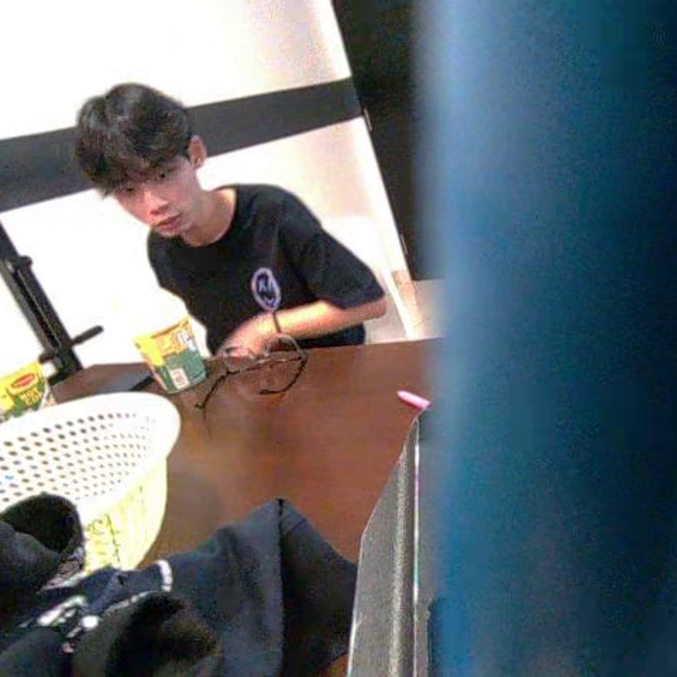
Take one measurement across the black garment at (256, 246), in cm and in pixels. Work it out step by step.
Real size: about 23.9 cm
Edge pixels: (237, 185), (276, 310)
Size in pixels = sqrt((276 - 237)^2 + (310 - 185)^2) = 131 px
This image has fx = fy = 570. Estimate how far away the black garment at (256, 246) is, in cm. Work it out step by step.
Distance from the camera = focal length * real size / size in pixels = 570 * 23.9 / 131 = 104.0 cm
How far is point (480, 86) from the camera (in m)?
0.061
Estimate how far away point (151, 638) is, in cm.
25.3
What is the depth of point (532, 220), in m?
0.062
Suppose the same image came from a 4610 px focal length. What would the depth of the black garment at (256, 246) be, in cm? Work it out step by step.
Distance from the camera = focal length * real size / size in pixels = 4610 * 23.9 / 131 = 841.1 cm
